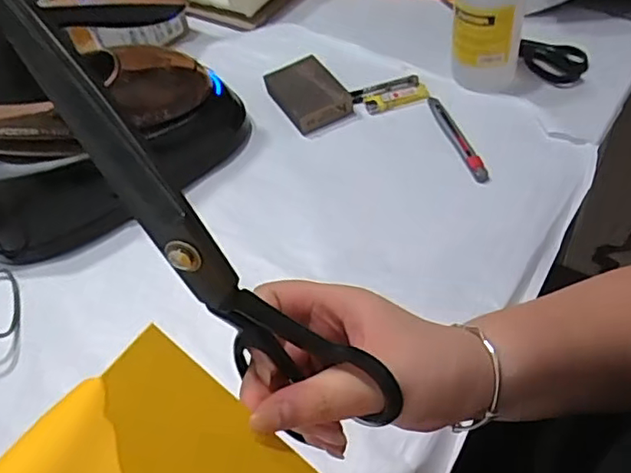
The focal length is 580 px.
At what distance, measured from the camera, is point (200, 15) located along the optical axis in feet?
2.829

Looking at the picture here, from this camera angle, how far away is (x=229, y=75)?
29.43 inches

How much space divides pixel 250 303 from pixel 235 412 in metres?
0.049

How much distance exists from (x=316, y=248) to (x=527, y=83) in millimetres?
344

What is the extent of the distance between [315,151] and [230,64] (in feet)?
0.622

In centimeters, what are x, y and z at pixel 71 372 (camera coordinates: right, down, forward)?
(-21.2, 12.0, 52.9)

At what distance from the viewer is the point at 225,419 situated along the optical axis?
257 millimetres

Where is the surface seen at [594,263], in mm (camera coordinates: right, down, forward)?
(670, 63, 1332)

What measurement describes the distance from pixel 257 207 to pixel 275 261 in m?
0.073

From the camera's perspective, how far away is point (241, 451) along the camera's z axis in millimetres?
255

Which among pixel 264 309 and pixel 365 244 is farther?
pixel 365 244

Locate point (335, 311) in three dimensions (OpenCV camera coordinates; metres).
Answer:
(0.011, 0.039, 0.302)

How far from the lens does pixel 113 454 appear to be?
0.723ft

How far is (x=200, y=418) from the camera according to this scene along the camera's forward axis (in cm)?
25.1

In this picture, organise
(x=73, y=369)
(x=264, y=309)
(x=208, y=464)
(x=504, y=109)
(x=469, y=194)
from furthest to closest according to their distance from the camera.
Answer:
1. (x=504, y=109)
2. (x=469, y=194)
3. (x=73, y=369)
4. (x=264, y=309)
5. (x=208, y=464)

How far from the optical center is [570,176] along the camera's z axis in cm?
58.2

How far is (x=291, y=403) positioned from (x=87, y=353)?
338 millimetres

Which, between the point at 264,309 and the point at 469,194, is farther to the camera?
the point at 469,194

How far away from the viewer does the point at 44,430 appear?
21.8 centimetres

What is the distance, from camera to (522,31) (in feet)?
2.414

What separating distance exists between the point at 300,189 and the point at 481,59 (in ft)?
0.841

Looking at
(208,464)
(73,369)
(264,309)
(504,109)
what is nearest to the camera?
(208,464)

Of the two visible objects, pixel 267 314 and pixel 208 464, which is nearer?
pixel 208 464
